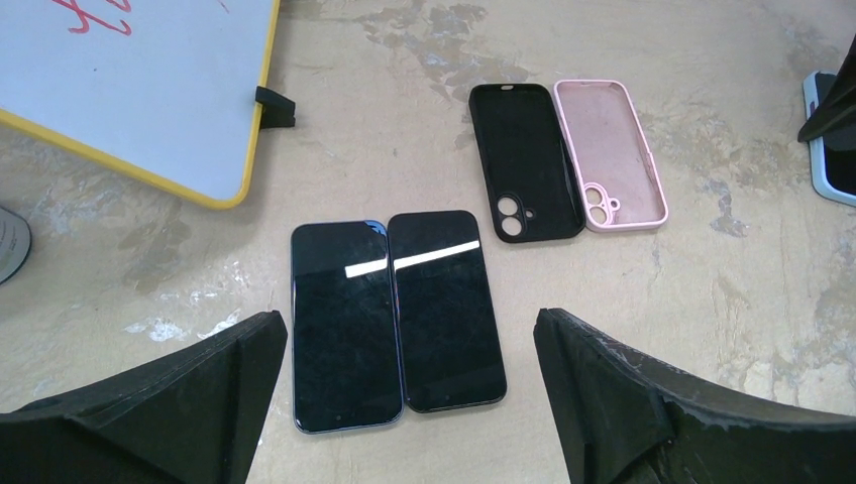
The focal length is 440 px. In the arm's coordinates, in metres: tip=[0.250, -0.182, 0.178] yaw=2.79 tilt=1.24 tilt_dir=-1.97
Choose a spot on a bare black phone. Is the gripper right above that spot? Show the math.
Bare black phone: at (453, 368)
Spot straight below the gripper: (393, 373)
Gap right in the picture ≈ 0.041 m
Gap up in the picture ≈ 0.004 m
Picture right, in the arm's axes = (cos(yaw), sin(yaw)) = (cos(2.79), sin(2.79)) = (-0.939, 0.344)
Picture up, in the arm's axes = (-sin(yaw), cos(yaw)) = (-0.344, -0.939)
Move = gap right × picture right + gap up × picture up = 0.041 × (-0.939, 0.344) + 0.004 × (-0.344, -0.939) = (-0.040, 0.010) m
Target = tip + move = (0.250, -0.182) + (-0.040, 0.010) = (0.210, -0.172) m
Length of the move = √((-0.040)² + 0.010²) = 0.041 m
Lined up (within 0.02 m)? 0.041 ≥ 0.02, so no
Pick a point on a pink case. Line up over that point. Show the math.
Pink case: at (608, 145)
Spot straight below the gripper: (393, 373)
Gap right in the picture ≈ 0.185 m
Gap up in the picture ≈ 0.201 m
Picture right, in the arm's axes = (cos(yaw), sin(yaw)) = (cos(2.79), sin(2.79)) = (-0.939, 0.344)
Picture up, in the arm's axes = (-sin(yaw), cos(yaw)) = (-0.344, -0.939)
Move = gap right × picture right + gap up × picture up = 0.185 × (-0.939, 0.344) + 0.201 × (-0.344, -0.939) = (-0.243, -0.125) m
Target = tip + move = (0.250, -0.182) + (-0.243, -0.125) = (0.007, -0.307) m
Length of the move = √((-0.243)² + (-0.125)²) = 0.273 m
Lined up before moving (within 0.02 m)? 0.273 ≥ 0.02, so no
